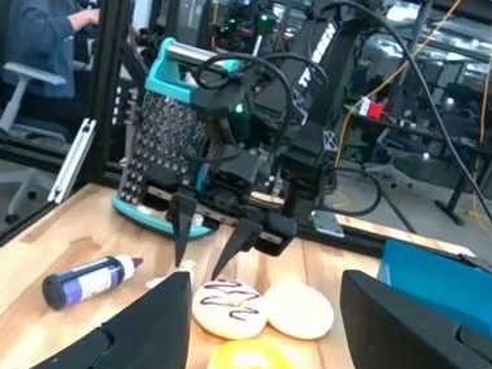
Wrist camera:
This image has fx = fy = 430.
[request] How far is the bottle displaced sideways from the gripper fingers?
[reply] 6 inches to the left
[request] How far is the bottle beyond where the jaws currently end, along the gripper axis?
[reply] 10 inches
